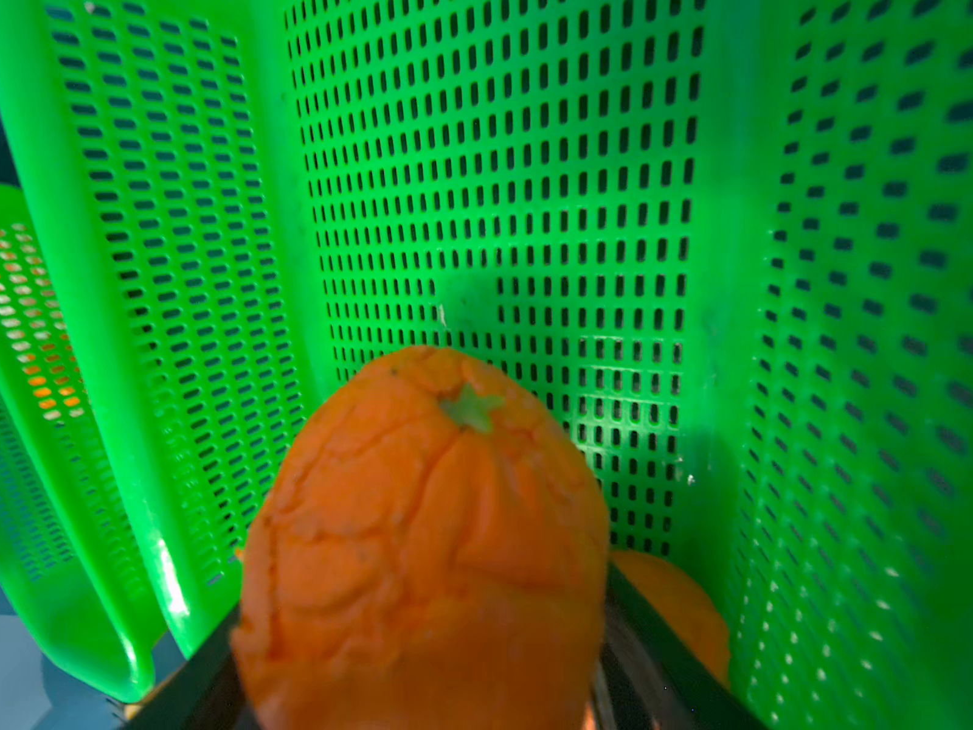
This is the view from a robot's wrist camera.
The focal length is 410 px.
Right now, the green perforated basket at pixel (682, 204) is 5.1 in from the gripper tips.
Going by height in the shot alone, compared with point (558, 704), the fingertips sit higher.
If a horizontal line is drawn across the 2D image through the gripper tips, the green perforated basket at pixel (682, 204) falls above it.
